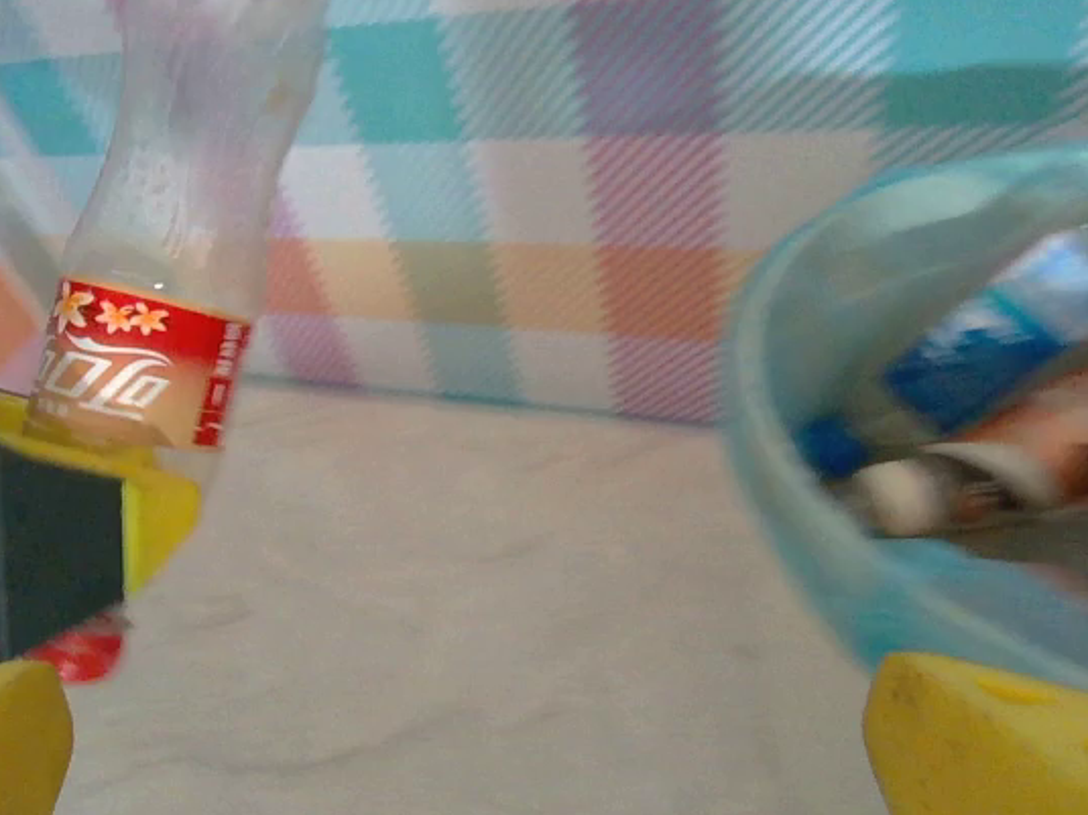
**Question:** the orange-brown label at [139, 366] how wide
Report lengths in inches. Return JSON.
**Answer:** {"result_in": 2.2}

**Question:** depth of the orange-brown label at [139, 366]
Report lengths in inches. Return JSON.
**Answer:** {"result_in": 9.3}

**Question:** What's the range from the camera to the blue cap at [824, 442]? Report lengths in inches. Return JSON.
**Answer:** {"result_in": 15.8}

